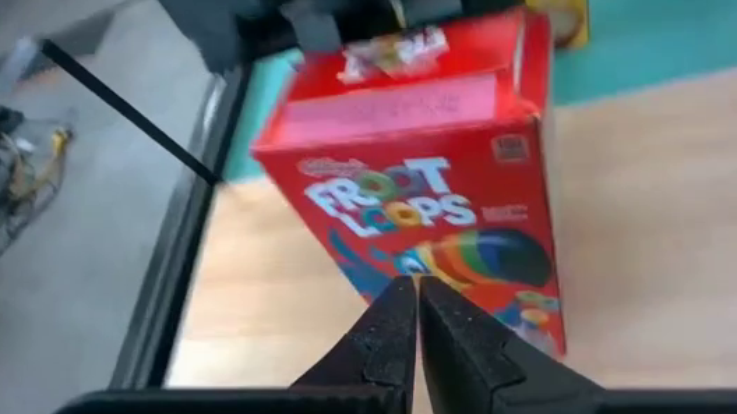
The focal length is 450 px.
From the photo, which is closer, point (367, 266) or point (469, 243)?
point (469, 243)

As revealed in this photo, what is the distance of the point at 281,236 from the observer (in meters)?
0.27

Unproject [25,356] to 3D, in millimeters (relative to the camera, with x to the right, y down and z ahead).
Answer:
(-1325, 578, 1738)

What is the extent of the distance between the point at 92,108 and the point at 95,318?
141.7cm

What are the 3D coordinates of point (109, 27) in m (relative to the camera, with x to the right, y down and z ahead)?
(-1.708, -1.187, 3.006)

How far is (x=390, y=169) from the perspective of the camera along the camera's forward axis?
110 mm

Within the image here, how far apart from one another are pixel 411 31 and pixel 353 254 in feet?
0.23

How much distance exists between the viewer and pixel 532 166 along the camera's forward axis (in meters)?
0.10

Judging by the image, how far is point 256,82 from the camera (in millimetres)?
446

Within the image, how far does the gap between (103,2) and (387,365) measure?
402.9cm

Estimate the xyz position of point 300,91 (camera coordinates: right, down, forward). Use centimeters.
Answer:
(-1.9, -3.3, 13.0)

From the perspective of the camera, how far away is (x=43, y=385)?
1.62m

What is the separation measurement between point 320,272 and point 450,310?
0.17m

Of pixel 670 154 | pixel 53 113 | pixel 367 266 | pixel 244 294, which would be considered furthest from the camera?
pixel 53 113

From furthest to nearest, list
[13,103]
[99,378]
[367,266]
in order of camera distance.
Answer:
1. [13,103]
2. [99,378]
3. [367,266]

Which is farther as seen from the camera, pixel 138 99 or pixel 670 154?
pixel 138 99

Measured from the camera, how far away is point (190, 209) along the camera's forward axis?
0.37m

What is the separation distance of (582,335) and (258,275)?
175mm

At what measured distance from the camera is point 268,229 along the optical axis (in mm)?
282

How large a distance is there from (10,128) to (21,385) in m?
1.93

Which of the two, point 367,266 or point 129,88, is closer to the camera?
point 367,266

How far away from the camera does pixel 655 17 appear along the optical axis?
29.3cm

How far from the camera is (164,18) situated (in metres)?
2.73
